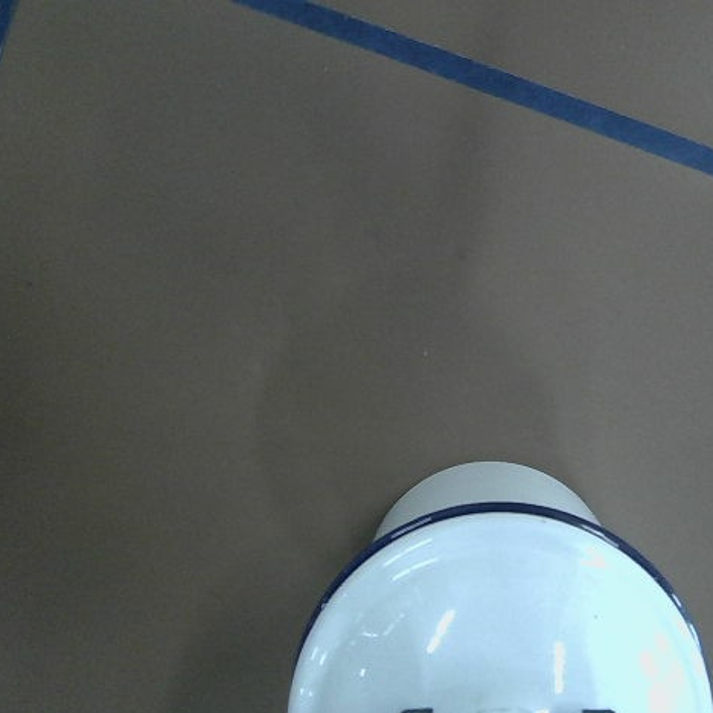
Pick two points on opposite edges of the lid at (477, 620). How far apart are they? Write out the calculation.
Actual span ≈ 9.6 cm
Opposite edges: (314, 620), (687, 620)
Span in pixels = 687 - 314 = 373 px
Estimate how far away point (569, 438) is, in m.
0.278
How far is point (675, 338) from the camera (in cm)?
27.5
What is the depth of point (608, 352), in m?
0.276
